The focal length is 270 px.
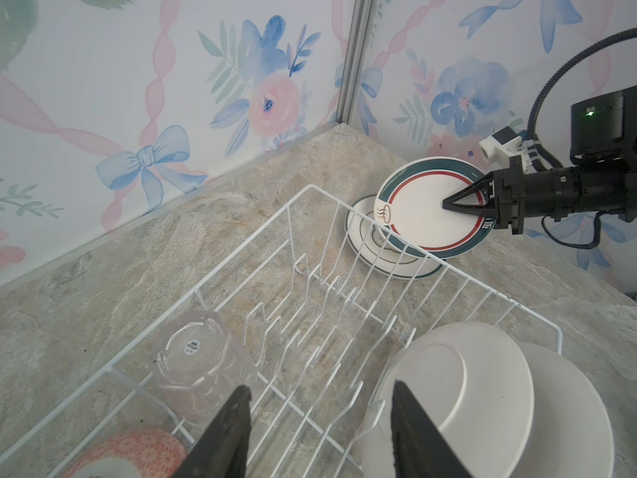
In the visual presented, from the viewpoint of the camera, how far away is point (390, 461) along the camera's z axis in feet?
0.70

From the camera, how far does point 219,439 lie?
0.224 feet

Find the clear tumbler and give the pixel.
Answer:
(201, 363)

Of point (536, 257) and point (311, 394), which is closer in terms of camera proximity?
point (311, 394)

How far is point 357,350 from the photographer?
35.7cm

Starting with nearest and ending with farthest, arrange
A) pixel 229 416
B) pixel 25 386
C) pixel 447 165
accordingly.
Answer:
pixel 229 416 < pixel 25 386 < pixel 447 165

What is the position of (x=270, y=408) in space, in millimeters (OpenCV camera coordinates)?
(-55, 182, 303)

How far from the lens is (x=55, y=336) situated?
1.047 ft

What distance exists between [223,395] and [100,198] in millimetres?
354

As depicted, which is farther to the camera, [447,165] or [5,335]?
[447,165]

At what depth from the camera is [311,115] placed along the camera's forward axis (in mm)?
679

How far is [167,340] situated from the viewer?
23.0 centimetres

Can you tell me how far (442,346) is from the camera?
25.2cm

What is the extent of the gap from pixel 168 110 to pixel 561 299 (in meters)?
0.70

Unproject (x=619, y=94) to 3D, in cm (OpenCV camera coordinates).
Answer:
(33.0, -14.8, 30.0)

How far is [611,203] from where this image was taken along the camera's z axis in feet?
1.06

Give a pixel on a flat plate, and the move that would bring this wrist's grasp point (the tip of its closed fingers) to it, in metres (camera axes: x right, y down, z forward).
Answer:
(374, 248), offset (0.096, -0.037, 0.362)

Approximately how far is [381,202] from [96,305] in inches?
17.36

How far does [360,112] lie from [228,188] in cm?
43.3
